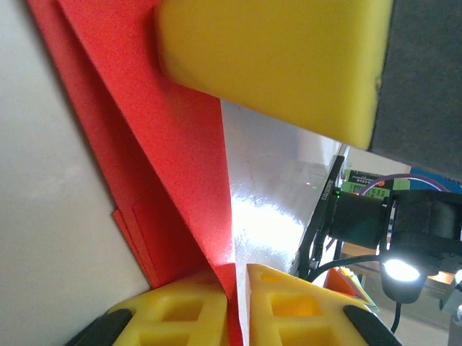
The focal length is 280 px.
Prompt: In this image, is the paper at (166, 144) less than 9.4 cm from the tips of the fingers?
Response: Yes.

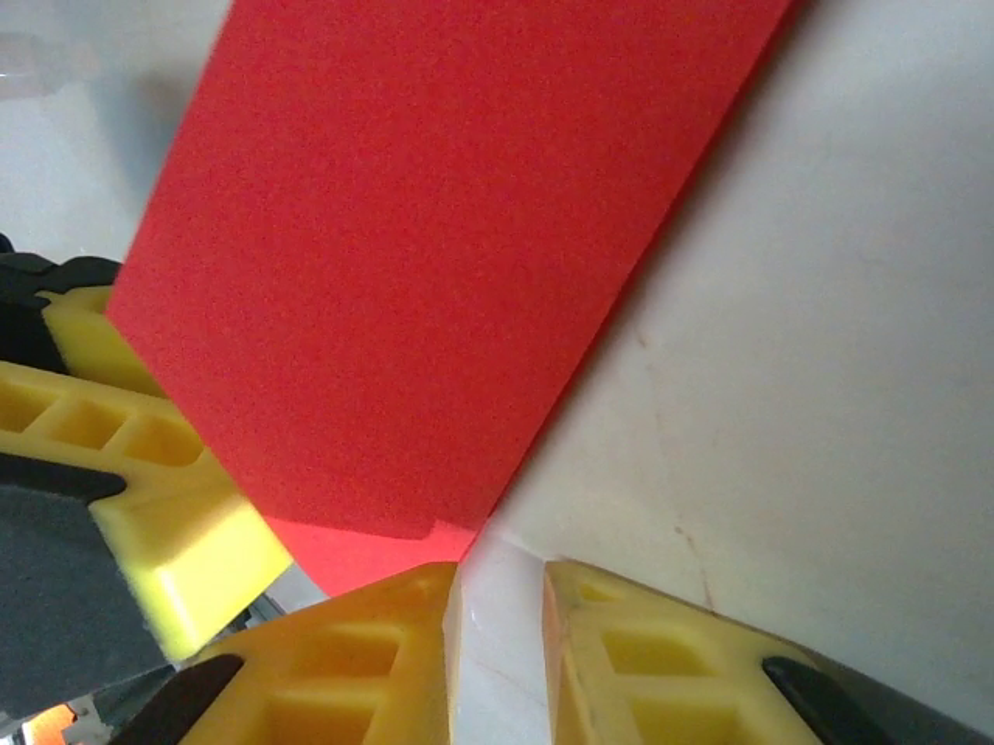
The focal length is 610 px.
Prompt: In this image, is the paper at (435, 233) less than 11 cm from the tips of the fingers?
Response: Yes.

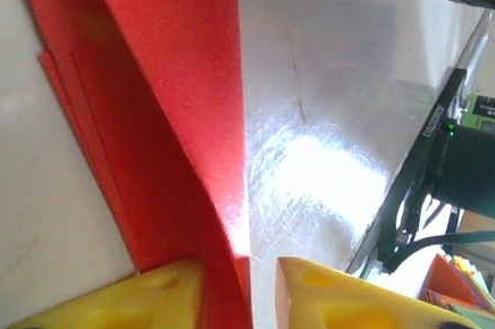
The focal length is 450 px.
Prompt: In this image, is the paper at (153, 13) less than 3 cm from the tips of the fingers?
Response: No.

